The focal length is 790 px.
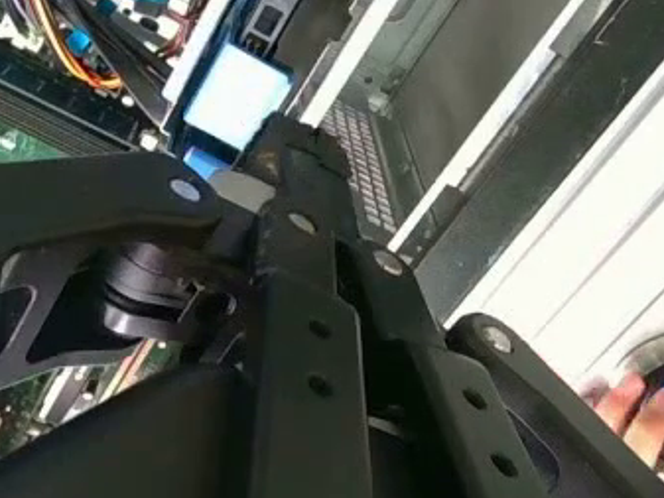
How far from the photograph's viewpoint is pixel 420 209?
0.744 ft

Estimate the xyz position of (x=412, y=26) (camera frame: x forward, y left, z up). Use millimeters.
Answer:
(363, -37, 103)

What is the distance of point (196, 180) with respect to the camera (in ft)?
0.375

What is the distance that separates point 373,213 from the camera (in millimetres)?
271

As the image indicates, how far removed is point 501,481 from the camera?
0.085 meters

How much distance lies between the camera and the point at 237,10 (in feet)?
0.699

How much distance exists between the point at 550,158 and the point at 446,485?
0.144m

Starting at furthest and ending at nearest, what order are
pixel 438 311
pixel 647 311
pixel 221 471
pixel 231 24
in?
pixel 647 311 → pixel 438 311 → pixel 231 24 → pixel 221 471

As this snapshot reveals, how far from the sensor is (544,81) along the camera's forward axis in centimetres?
20.7

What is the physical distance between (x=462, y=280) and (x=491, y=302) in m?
0.231

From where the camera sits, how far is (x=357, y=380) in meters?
0.088

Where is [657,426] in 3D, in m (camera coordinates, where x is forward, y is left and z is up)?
(0.446, -0.174, -0.095)

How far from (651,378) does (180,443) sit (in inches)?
17.12

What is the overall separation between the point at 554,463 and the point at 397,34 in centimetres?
28.4

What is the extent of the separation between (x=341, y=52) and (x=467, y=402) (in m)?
0.138

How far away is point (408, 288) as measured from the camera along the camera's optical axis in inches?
4.94

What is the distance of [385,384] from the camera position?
0.110 meters

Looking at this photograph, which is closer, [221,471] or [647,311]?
[221,471]

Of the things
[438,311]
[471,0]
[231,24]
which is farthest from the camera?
[471,0]

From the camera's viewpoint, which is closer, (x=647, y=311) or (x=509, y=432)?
(x=509, y=432)

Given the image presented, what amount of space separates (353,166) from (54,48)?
0.418 feet

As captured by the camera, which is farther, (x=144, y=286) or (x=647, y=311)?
(x=647, y=311)

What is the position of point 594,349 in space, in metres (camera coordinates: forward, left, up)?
(0.478, -0.151, -0.058)
